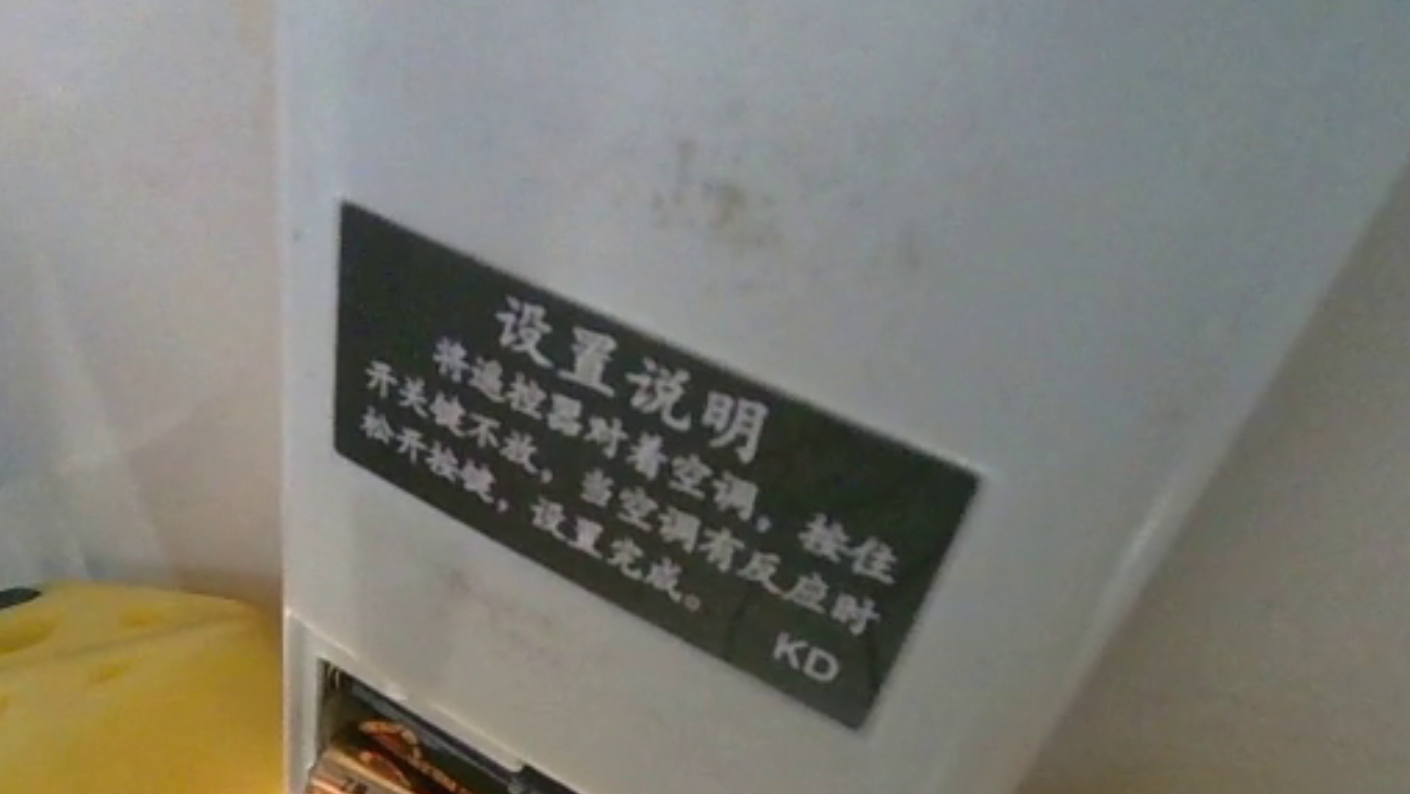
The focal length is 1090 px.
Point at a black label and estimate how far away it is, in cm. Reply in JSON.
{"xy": [714, 506], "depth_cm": 5.5}
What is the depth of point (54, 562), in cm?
14.0
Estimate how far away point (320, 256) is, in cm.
6.2
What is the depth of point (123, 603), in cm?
11.5
